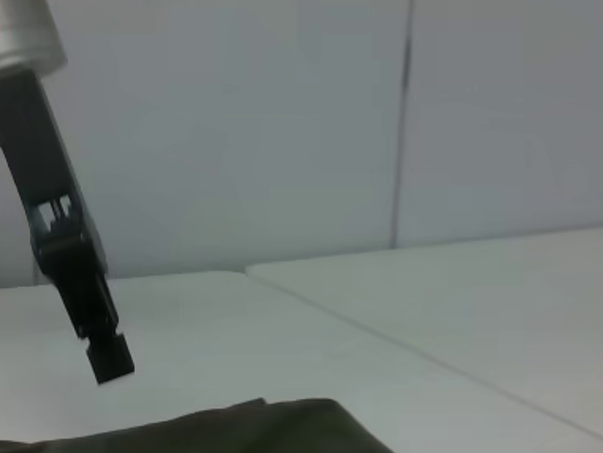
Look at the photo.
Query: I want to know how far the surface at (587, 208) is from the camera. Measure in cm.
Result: 116.7 centimeters
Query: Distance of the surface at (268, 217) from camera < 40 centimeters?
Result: No
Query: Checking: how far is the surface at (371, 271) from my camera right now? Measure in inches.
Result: 37.0 inches
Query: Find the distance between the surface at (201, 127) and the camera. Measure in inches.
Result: 34.7 inches
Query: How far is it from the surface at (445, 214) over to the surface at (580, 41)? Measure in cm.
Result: 24.4 centimeters
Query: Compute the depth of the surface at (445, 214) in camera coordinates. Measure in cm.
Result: 105.6 centimeters
